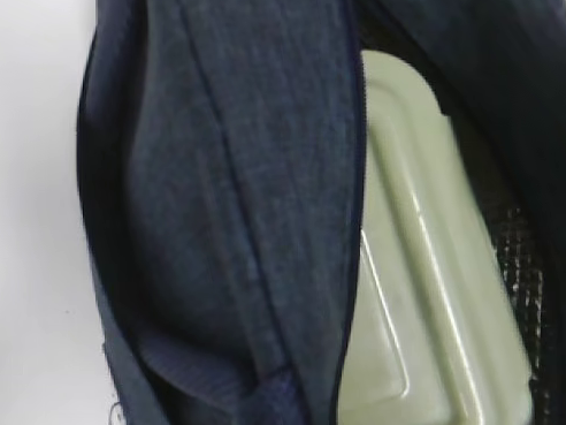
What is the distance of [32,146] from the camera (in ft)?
1.067

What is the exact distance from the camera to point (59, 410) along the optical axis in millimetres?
315

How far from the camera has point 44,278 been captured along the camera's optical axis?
12.61 inches

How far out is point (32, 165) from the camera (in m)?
0.325

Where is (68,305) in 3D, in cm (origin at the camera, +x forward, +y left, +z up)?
(32.1, 11.9, -5.1)

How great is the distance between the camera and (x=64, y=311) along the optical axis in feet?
1.051

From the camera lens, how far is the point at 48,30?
332 mm

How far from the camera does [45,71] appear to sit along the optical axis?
1.082ft

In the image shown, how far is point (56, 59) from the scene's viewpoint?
331mm

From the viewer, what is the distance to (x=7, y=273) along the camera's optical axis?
0.318 meters

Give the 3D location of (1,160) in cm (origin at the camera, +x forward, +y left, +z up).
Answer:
(32.2, 16.0, 3.0)

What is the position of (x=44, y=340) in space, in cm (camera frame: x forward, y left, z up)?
(31.8, 13.1, -6.9)

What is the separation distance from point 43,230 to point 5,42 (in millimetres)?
114

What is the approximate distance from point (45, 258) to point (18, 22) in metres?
0.140
